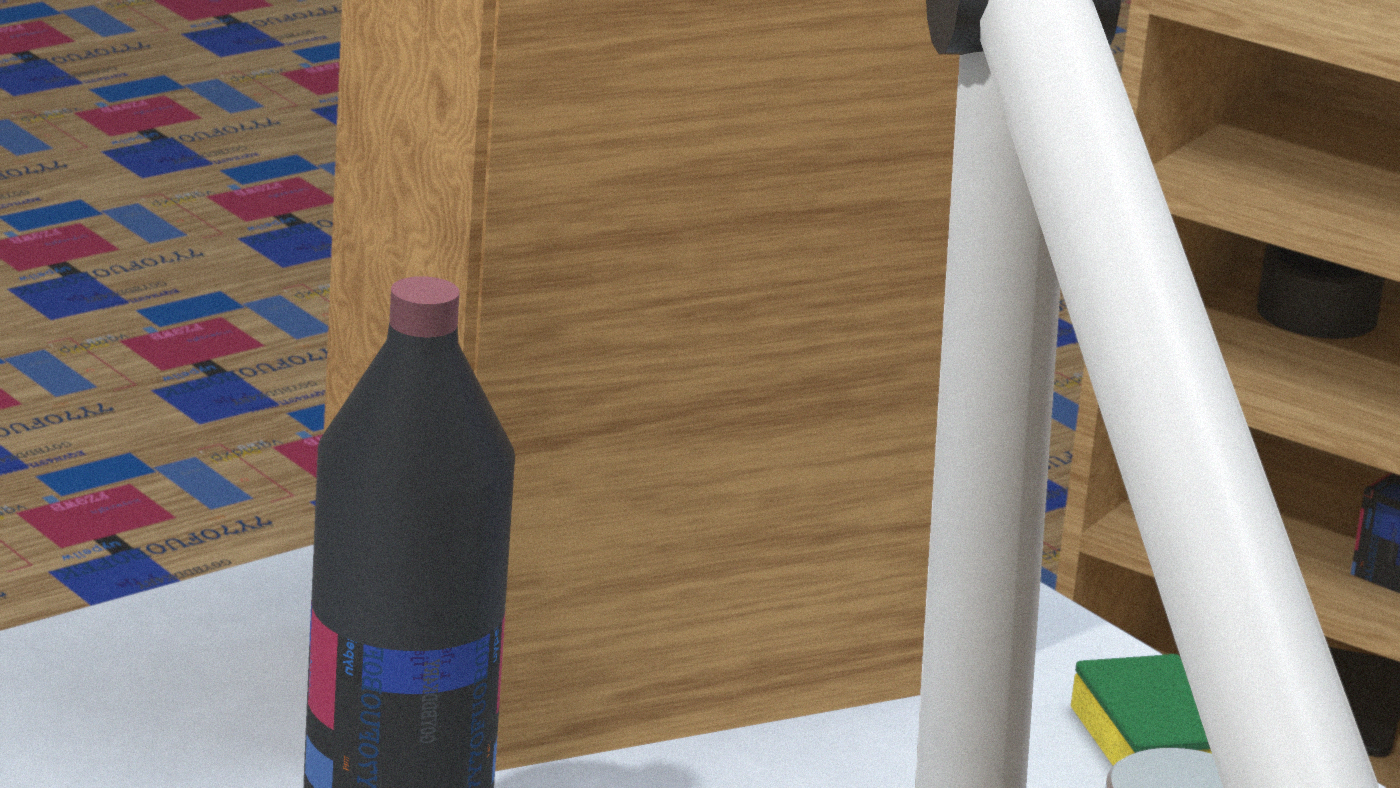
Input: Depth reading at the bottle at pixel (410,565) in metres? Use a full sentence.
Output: The scene depth at the bottle at pixel (410,565) is 1.81 m.
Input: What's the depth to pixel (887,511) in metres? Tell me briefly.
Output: In camera coordinates, pixel (887,511) has a depth of 2.08 m.
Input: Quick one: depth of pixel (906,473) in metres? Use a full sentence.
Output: From the look of it, pixel (906,473) is 2.08 m from the camera.
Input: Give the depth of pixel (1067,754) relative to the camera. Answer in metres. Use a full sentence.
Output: The distance from the camera to pixel (1067,754) comes out to 2.10 m.
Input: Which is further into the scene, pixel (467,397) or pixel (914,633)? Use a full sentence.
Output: Of pixel (467,397) and pixel (914,633), the camera is farther from pixel (914,633).
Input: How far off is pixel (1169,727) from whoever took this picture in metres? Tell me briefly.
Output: Pixel (1169,727) lies at roughly 2.08 m from the camera.
